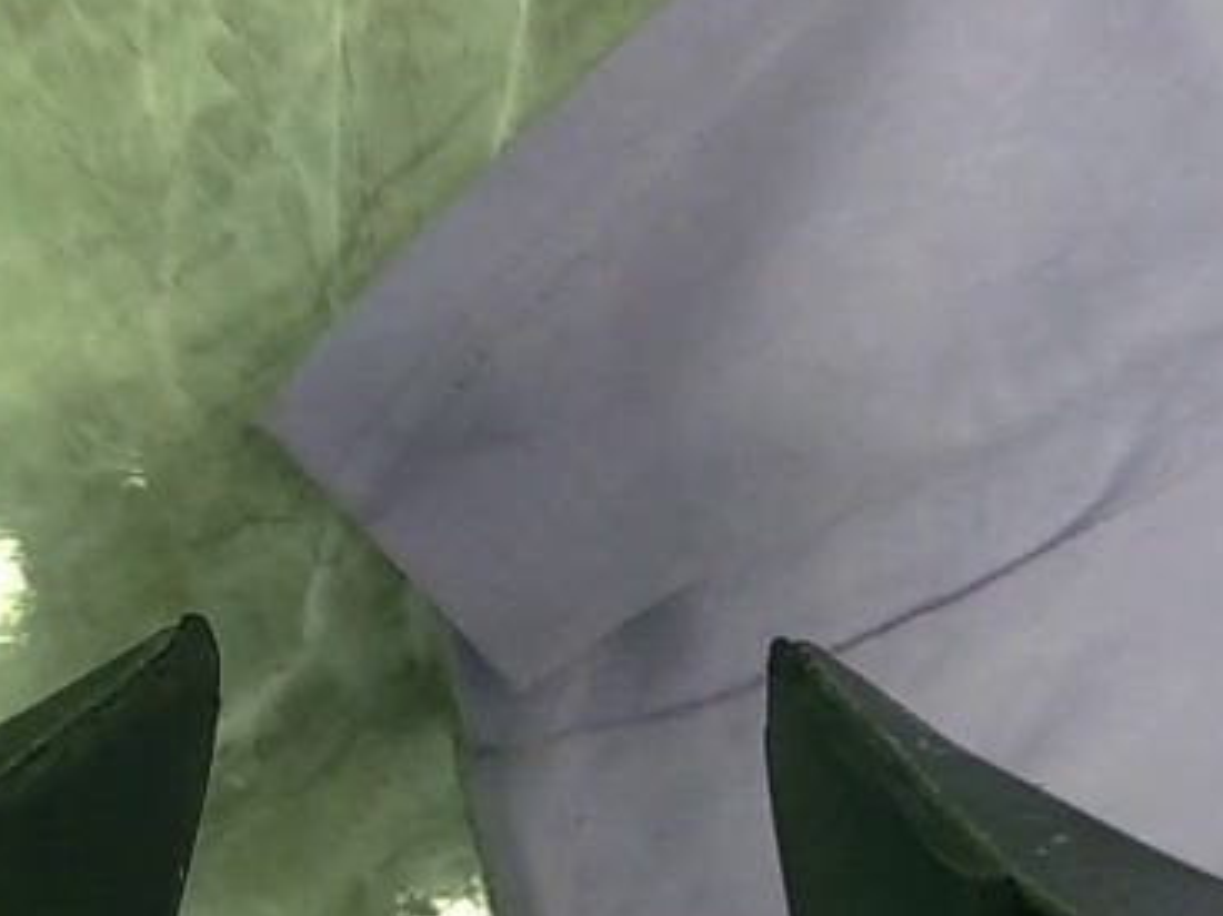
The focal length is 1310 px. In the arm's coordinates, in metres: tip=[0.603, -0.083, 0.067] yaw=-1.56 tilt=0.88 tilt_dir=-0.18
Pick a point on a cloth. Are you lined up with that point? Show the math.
Cloth: at (1034, 301)
Going straight down, the gripper lands at: (433, 620)
Gap right in the image ~ 0.089 m
Gap up in the image ~ 0.048 m
Image right, in the arm's axes = (cos(yaw), sin(yaw)) = (cos(-1.56), sin(-1.56)) = (0.011, -1.000)
Image up, in the arm's axes = (-sin(yaw), cos(yaw)) = (1.000, 0.011)
Move = gap right * image right + gap up * image up = 0.089 * (0.011, -1.000) + 0.048 * (1.000, 0.011) = (0.049, -0.088) m
Target = tip + move = (0.603, -0.083) + (0.049, -0.088) = (0.652, -0.171) m
Length of the move = sqrt(0.049**2 + (-0.088)**2) = 0.101 m
Lined up (within 0.02 m)? 0.101 >= 0.02, so no
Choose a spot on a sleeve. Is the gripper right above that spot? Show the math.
Sleeve: at (1044, 148)
Going straight down, the gripper lands at: (433, 620)
Gap right in the image ~ 0.091 m
Gap up in the image ~ 0.072 m
Image right, in the arm's axes = (cos(yaw), sin(yaw)) = (cos(-1.56), sin(-1.56)) = (0.011, -1.000)
Image up, in the arm's axes = (-sin(yaw), cos(yaw)) = (1.000, 0.011)
Move = gap right * image right + gap up * image up = 0.091 * (0.011, -1.000) + 0.072 * (1.000, 0.011) = (0.073, -0.090) m
Target = tip + move = (0.603, -0.083) + (0.073, -0.090) = (0.676, -0.173) m
Length of the move = sqrt(0.073**2 + (-0.090)**2) = 0.116 m
Lined up (within 0.02 m)? 0.116 >= 0.02, so no
